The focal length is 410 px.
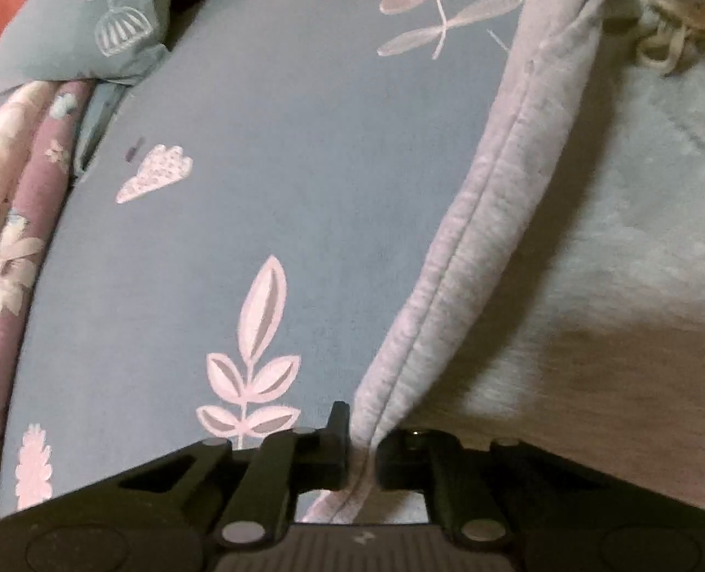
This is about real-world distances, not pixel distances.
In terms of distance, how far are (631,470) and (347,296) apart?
0.158 meters

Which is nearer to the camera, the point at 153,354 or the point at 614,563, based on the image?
the point at 614,563

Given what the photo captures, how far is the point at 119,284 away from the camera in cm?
34.3

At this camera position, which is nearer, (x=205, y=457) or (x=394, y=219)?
(x=205, y=457)

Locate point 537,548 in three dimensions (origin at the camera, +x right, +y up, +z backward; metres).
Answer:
(0.029, -0.041, -0.049)

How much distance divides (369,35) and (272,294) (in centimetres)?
24.2

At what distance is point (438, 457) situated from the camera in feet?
0.292

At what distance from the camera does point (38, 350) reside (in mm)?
419

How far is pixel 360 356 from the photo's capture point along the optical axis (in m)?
0.194

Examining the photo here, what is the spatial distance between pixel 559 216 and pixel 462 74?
0.425 feet

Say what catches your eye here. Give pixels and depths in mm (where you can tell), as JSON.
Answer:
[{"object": "blue flowered bed sheet", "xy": [258, 164], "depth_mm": 299}, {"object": "cream drawstring", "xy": [677, 48]}, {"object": "grey fleecy garment", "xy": [669, 219], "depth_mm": 140}]

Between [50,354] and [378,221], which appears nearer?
[378,221]

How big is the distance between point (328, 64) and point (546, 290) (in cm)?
26.6

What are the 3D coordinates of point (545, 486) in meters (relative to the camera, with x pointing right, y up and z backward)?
(0.038, -0.040, -0.068)

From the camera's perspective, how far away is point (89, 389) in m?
0.316

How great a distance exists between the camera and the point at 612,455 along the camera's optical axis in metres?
0.125

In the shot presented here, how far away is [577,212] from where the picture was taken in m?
0.165

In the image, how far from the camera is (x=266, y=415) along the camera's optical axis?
207 mm
